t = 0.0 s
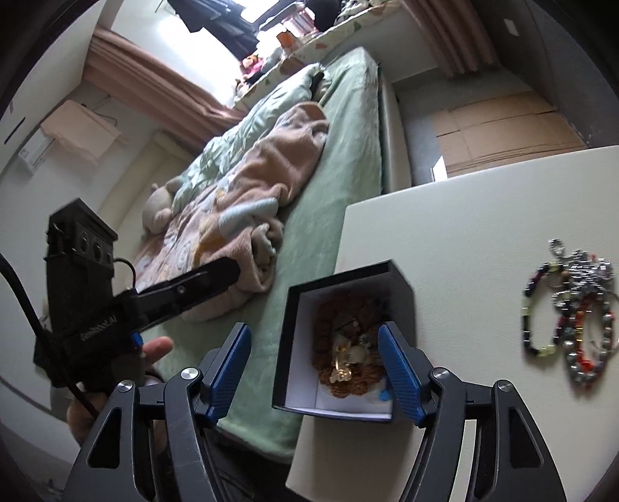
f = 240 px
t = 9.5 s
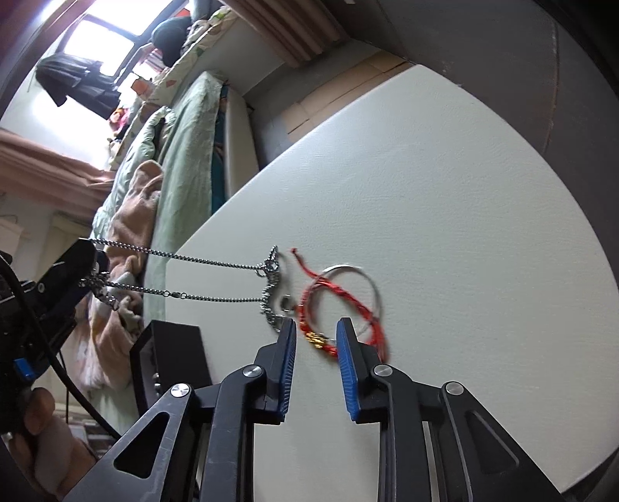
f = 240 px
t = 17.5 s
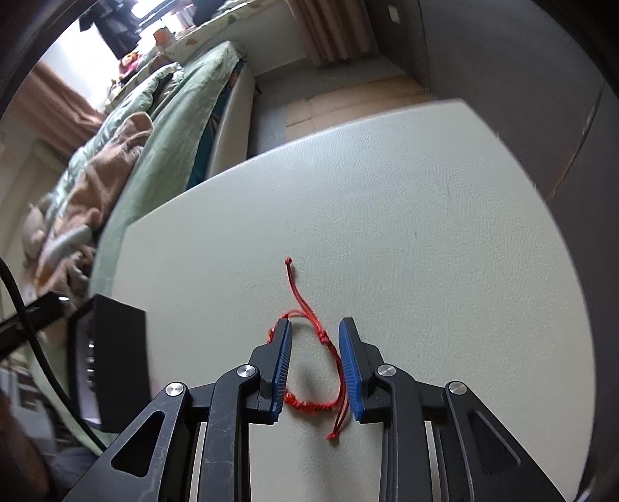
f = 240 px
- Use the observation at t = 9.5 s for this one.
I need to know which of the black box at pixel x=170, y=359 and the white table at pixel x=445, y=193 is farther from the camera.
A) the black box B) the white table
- A)
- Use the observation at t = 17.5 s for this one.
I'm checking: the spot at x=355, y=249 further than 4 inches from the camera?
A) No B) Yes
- B)
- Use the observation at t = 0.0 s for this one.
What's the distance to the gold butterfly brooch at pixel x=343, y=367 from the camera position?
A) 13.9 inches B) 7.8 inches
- B)
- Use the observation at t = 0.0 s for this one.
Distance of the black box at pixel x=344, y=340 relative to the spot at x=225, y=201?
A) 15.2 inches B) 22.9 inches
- A)
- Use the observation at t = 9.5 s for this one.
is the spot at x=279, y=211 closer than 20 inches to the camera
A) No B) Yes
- B)
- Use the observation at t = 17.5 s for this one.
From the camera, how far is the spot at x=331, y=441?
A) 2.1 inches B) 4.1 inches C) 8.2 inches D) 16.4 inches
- B)
